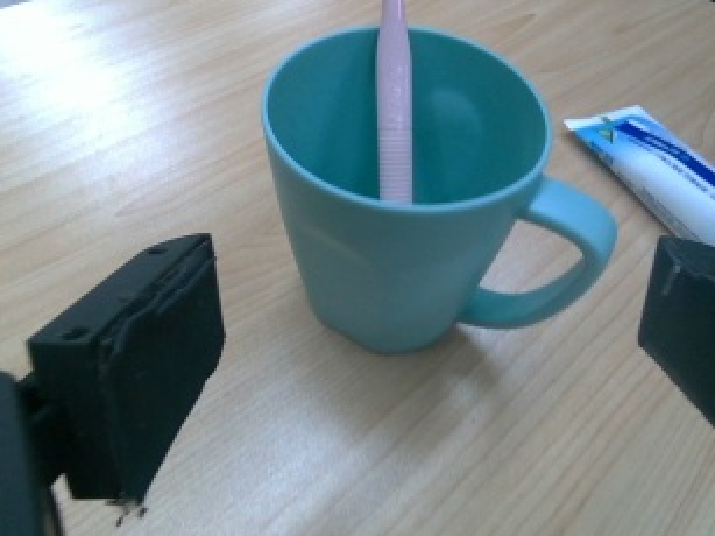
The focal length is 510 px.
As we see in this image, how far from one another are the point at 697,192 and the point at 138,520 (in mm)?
280

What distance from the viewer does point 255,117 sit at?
29.9cm

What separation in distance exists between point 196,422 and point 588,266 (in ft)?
0.494

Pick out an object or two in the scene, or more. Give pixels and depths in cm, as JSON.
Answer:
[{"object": "tube", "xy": [711, 203], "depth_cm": 23.2}, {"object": "mug", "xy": [408, 234], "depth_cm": 13.6}]

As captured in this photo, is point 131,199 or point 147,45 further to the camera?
point 147,45

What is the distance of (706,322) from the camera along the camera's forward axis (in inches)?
2.97

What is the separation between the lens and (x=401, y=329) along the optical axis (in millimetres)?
191

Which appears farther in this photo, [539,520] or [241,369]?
[241,369]

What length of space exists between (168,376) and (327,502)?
0.121m

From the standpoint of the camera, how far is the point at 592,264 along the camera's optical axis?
14.3cm

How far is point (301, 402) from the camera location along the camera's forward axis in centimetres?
20.1

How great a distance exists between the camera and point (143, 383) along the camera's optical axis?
75 mm

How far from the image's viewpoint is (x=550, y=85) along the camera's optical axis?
327 mm

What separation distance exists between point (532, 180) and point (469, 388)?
0.101 m

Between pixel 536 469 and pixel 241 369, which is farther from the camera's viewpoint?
pixel 241 369

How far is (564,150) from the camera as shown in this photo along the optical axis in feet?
0.953

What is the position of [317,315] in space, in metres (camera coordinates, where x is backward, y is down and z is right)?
(-0.217, 0.020, -0.016)

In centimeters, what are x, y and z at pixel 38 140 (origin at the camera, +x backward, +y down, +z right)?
(-28.2, -6.7, -16.8)
